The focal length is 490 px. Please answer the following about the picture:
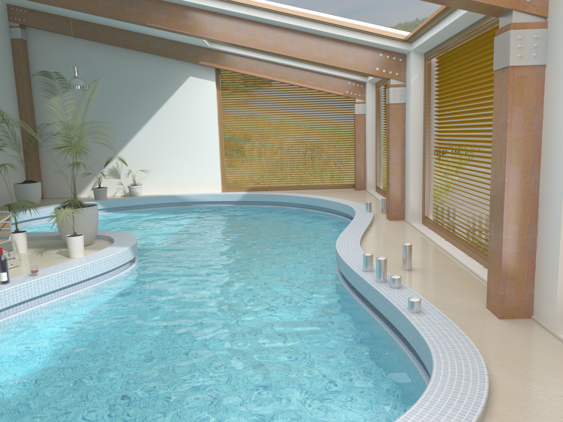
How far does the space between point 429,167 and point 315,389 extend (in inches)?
231

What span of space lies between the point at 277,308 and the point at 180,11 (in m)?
6.00

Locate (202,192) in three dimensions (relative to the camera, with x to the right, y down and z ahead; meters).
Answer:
(-2.39, -0.57, 14.68)

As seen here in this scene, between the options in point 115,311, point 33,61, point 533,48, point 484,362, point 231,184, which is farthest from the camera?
point 231,184

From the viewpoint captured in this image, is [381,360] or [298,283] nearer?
[381,360]

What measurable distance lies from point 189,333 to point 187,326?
0.65 feet

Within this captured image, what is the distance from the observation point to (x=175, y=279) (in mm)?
6794

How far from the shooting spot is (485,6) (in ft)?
13.2

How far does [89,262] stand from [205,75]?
8.91 metres

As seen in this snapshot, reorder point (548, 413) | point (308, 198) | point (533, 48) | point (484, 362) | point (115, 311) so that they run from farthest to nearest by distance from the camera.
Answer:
point (308, 198) > point (115, 311) > point (533, 48) > point (484, 362) > point (548, 413)

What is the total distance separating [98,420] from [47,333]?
1972 millimetres

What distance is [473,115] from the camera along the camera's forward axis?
270 inches

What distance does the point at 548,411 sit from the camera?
2.94m

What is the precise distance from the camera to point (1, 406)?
3667 mm

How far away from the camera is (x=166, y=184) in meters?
14.7

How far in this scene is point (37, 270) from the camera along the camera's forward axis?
19.5ft

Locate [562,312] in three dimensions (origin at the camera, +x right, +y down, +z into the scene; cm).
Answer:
(229, 83, 396)

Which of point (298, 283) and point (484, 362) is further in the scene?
point (298, 283)

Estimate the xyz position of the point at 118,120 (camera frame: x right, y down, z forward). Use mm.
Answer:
(-4816, -2672, 14405)

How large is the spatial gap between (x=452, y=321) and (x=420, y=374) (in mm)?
669

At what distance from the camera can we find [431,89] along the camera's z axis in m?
8.56

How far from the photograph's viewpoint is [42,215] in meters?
12.0

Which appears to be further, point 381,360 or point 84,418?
point 381,360
